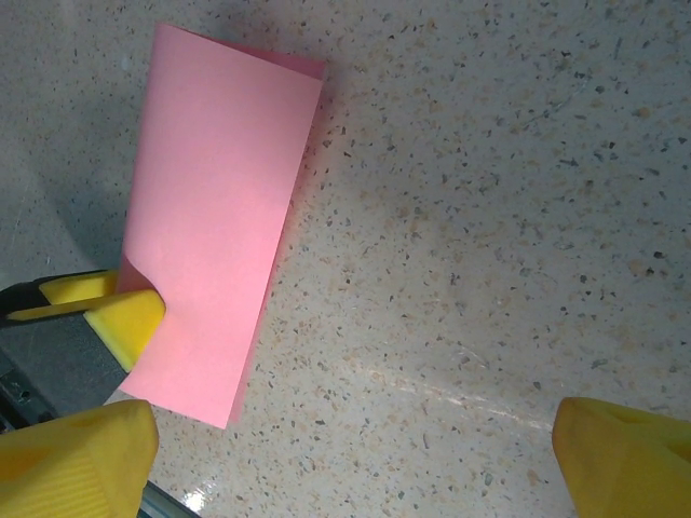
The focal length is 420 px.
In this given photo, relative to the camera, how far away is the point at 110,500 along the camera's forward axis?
0.08m

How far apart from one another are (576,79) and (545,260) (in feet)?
0.19

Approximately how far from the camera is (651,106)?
0.12m

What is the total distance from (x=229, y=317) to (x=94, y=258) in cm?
15.9

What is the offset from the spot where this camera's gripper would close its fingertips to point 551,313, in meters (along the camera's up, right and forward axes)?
(0.018, 0.068, 0.050)

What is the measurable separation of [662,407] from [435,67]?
136 mm

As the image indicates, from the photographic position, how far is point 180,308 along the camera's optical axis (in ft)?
0.72

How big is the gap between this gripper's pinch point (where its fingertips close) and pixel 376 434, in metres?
0.10

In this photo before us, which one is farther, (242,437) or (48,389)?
(242,437)

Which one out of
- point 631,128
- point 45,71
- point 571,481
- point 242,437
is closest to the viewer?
point 571,481

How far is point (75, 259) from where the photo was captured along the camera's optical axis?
32.6 cm

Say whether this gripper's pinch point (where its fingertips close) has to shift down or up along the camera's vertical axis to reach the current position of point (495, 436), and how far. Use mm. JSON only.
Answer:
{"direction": "down", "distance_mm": 30}

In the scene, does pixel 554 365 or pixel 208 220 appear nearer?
pixel 554 365

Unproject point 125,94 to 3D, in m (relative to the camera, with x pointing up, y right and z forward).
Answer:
(0.108, -0.141, 0.267)

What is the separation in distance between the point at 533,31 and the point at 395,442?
0.540 ft

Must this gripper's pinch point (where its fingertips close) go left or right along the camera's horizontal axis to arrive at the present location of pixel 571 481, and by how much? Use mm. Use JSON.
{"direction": "right", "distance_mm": 45}

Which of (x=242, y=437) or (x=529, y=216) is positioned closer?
(x=529, y=216)

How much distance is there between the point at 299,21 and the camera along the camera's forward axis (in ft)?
0.62

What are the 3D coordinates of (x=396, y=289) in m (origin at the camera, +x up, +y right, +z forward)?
(-0.011, 0.020, 0.174)

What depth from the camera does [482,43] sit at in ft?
0.48

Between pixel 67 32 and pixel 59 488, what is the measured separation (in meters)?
0.34

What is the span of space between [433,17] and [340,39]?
0.04 metres

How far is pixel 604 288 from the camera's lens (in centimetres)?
13.3

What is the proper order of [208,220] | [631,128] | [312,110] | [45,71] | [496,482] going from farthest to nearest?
[45,71], [208,220], [312,110], [496,482], [631,128]

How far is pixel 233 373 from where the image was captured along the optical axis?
224 mm

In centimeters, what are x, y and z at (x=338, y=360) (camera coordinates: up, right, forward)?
(-4.5, -0.4, 19.4)

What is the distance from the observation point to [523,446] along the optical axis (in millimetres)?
152
